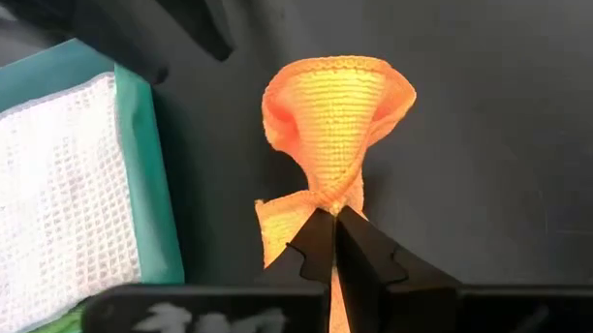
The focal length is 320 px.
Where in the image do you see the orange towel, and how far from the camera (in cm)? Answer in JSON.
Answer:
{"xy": [332, 197], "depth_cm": 10.5}

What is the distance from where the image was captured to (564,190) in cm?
23.1

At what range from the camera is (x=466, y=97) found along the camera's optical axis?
0.272 m

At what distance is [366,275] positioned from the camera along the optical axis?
0.068m

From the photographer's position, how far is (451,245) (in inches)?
9.23

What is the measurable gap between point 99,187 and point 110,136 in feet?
0.143

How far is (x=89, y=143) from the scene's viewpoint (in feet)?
0.866

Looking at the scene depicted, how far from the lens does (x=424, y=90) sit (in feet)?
0.924

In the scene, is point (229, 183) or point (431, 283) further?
point (229, 183)

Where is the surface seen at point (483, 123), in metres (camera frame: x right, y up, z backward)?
(0.158, 0.036, -0.261)

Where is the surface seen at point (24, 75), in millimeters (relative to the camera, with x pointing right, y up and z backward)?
(-258, 87, -298)

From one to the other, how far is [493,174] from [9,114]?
1.395ft

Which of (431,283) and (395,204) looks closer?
(431,283)

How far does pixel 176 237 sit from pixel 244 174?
0.263ft

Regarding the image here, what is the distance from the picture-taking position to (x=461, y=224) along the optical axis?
0.780 ft

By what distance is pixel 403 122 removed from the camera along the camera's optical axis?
27.5cm

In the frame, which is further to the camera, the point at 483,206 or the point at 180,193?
the point at 180,193

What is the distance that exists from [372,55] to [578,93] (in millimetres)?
175
